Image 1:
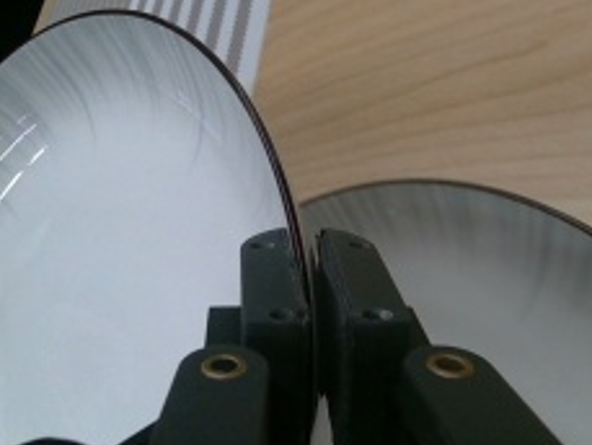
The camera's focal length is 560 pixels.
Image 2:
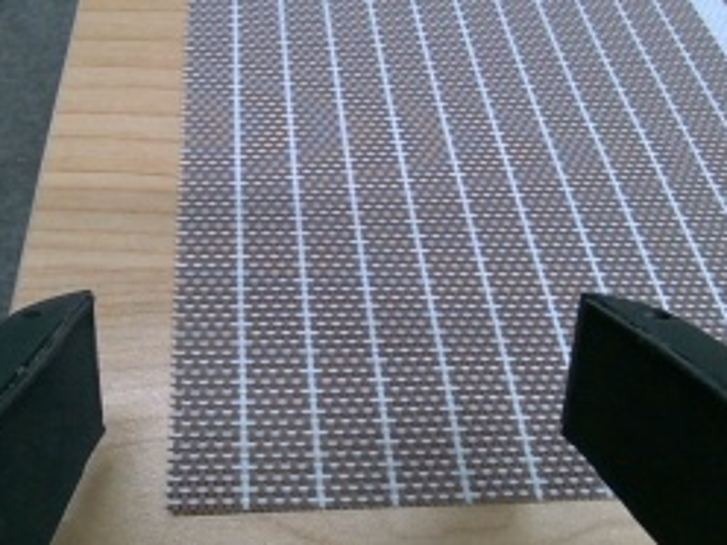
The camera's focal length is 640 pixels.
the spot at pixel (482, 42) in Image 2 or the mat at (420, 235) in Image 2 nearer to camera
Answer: mat at (420, 235) in Image 2
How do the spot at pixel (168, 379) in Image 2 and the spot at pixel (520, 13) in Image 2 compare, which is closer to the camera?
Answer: spot at pixel (168, 379) in Image 2
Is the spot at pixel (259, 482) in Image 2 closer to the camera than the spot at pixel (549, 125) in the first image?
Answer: Yes
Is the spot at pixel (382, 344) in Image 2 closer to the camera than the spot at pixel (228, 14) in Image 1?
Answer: Yes
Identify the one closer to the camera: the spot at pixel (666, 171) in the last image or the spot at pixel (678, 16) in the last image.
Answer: spot at pixel (666, 171) in the last image
